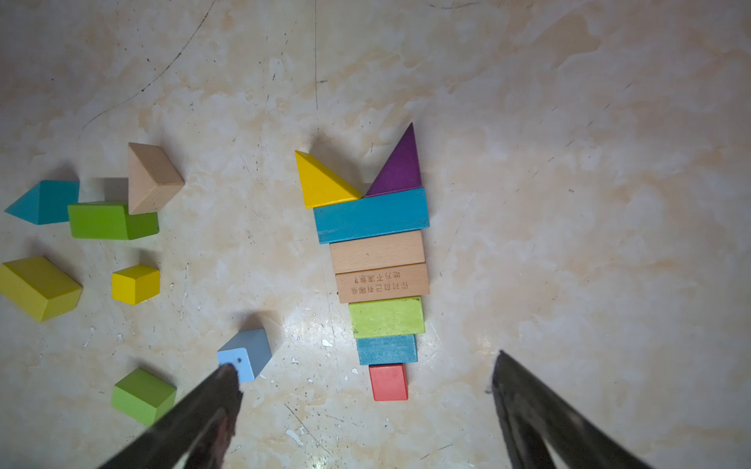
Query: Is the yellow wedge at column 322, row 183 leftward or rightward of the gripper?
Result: Left
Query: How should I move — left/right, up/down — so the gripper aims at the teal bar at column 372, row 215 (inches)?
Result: 0.1 inches right, 0.1 inches up
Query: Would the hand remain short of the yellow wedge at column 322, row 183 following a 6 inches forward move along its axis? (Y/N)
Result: N
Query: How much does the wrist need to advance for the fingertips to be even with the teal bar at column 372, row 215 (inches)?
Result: 5.0 inches
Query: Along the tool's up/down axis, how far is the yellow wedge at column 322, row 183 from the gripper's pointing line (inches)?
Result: 1.1 inches up
